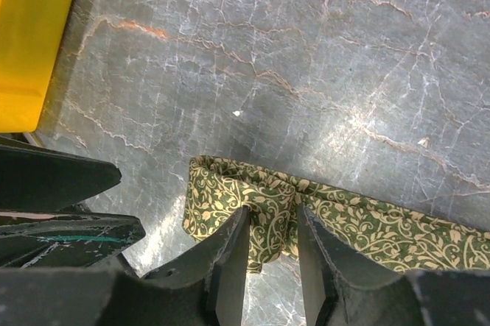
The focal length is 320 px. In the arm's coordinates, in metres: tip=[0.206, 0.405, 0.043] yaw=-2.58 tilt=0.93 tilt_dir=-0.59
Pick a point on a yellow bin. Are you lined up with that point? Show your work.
Yellow bin: at (14, 26)
Spot straight below the gripper: (272, 213)
Error right in the picture ≈ -0.221 m
Error up in the picture ≈ 0.126 m
Picture right, in the arm's axes = (cos(yaw), sin(yaw)) = (cos(-2.58), sin(-2.58)) = (-0.846, -0.533)
Picture up, in the arm's axes = (-sin(yaw), cos(yaw)) = (0.533, -0.846)
Move = error right × picture right + error up × picture up = -0.221 × (-0.846, -0.533) + 0.126 × (0.533, -0.846) = (0.254, 0.011) m
Target = tip + move = (0.206, 0.405) + (0.254, 0.011) = (0.460, 0.416) m
Distance to move = √(0.254² + 0.011²) = 0.254 m
Lined up (within 0.02 m)? 0.254 ≥ 0.02, so no
